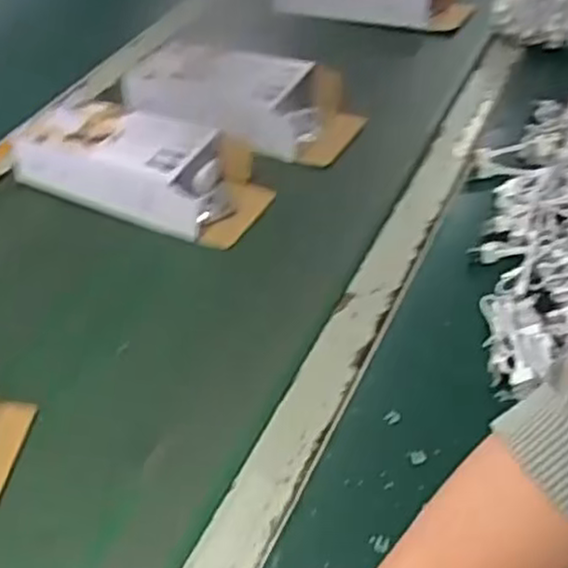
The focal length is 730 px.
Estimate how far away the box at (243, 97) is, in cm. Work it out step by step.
Opposite edges: (136, 65), (361, 130)
True size ≈ 25.6 cm
Size in the image = √((361 - 136)² + (130 - 65)²) = 234 px
Distance from the camera = focal length × true size / size in the image = 730 × 25.6 / 234 = 79.9 cm
